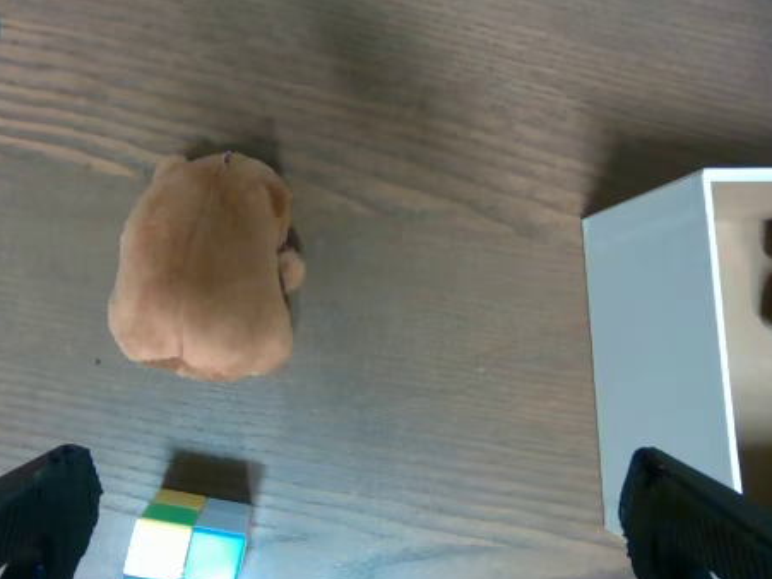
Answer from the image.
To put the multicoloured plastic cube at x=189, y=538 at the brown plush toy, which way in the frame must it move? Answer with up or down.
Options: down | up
up
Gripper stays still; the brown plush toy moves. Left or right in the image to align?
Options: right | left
right
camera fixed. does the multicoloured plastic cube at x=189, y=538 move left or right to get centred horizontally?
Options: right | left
right
